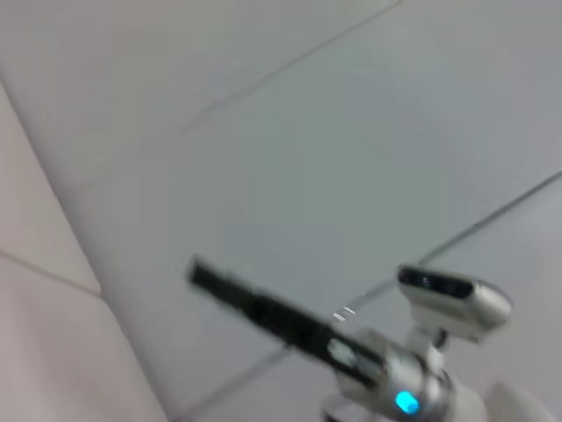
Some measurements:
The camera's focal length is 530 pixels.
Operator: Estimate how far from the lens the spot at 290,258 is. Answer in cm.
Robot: Close to 80.4 cm.
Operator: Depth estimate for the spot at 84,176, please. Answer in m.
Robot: About 0.862 m.
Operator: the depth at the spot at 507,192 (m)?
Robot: It's 0.802 m away.
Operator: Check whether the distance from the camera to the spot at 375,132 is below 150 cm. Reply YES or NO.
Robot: YES
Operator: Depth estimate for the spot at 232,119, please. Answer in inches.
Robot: About 34.1 in from the camera.
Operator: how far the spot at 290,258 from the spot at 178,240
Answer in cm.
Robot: Approximately 17.4 cm.
